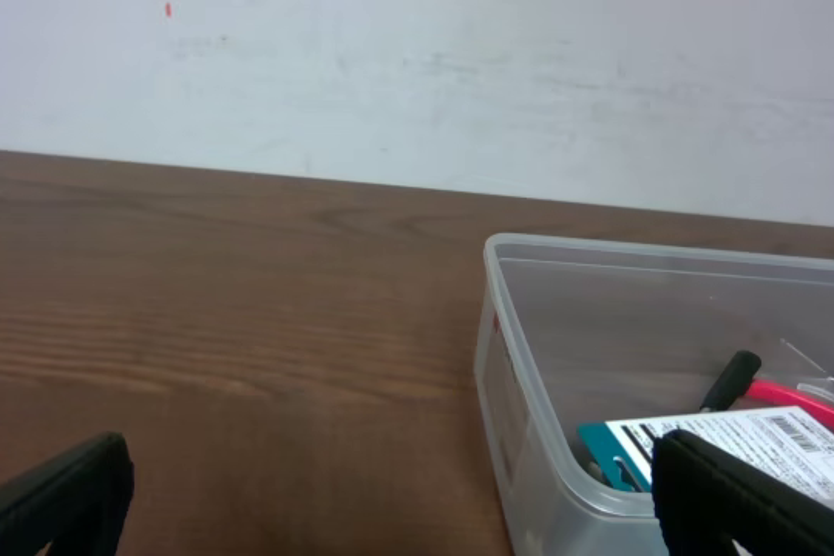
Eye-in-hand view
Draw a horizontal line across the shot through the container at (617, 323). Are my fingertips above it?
no
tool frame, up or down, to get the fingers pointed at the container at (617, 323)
down
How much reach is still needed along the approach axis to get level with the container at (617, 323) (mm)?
236
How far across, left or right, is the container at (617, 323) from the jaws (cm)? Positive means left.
-15
